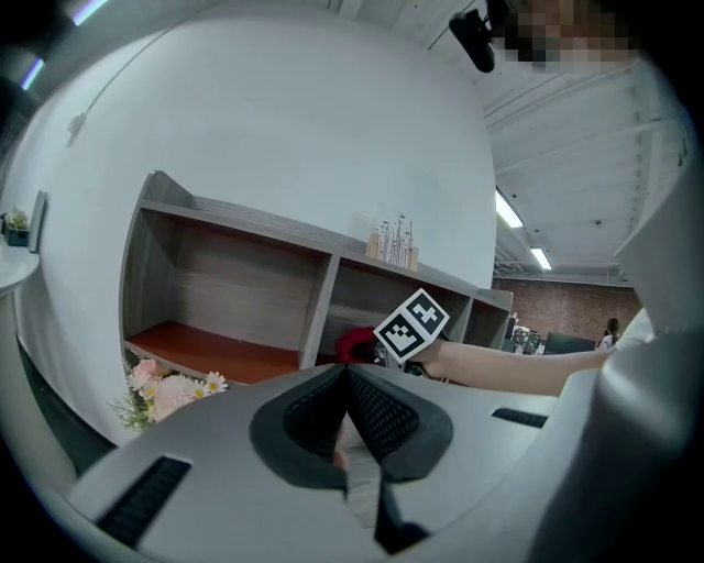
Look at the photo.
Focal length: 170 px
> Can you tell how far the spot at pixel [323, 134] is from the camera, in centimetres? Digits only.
32.4
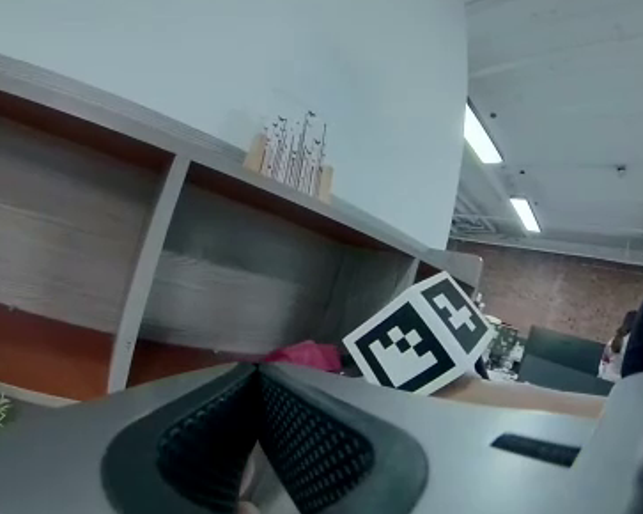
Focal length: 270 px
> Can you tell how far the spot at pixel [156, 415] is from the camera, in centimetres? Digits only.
6.1
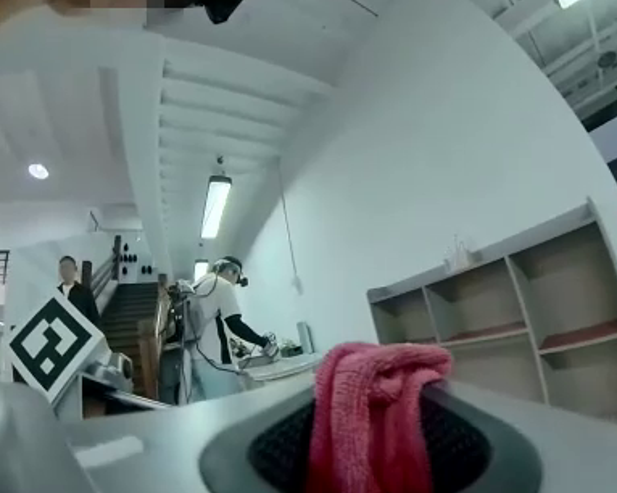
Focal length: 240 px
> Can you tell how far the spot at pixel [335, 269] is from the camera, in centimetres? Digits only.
150.7
